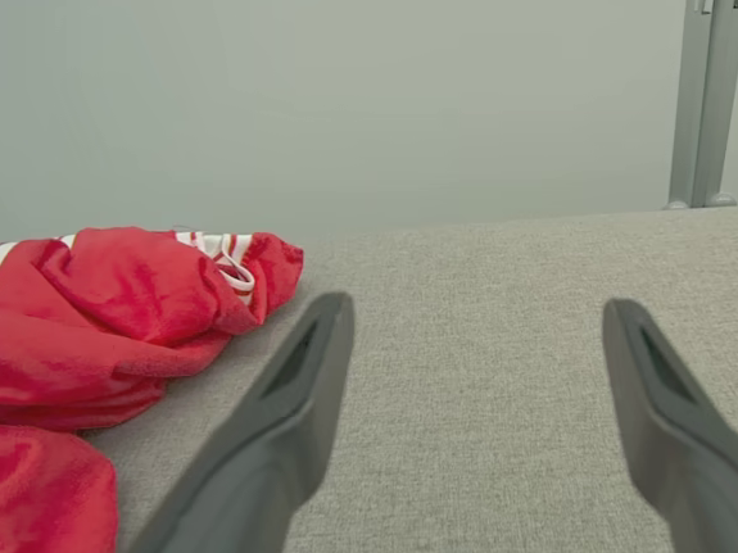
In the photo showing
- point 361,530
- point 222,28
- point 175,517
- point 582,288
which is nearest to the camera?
point 175,517

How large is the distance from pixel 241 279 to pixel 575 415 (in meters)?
0.18

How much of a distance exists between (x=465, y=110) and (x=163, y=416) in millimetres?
448

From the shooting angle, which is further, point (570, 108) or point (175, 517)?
point (570, 108)

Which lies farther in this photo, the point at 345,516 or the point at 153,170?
the point at 153,170

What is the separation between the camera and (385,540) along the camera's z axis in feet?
0.75

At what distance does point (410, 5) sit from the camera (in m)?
0.59

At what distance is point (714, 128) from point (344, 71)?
416 millimetres

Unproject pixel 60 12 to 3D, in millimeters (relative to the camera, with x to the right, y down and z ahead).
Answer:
(-265, -229, 578)

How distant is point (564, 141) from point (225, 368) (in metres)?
0.47

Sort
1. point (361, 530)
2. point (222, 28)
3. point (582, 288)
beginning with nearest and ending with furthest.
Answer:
1. point (361, 530)
2. point (582, 288)
3. point (222, 28)

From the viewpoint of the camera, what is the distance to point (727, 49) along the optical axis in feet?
2.04

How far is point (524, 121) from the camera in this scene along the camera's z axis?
64.6 centimetres

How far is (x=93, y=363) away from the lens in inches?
10.56

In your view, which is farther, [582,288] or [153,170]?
[153,170]

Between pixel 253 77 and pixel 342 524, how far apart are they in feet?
1.57

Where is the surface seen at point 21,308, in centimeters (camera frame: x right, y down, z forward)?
(-14.9, 1.4, 29.1)

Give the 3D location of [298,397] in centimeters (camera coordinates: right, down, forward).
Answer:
(-1.0, 1.7, 8.9)

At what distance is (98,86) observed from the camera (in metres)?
0.61

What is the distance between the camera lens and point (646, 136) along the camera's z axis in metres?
0.66

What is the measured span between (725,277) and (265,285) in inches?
10.28

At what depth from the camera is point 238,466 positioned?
0.08 m

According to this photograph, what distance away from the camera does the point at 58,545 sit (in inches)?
8.90
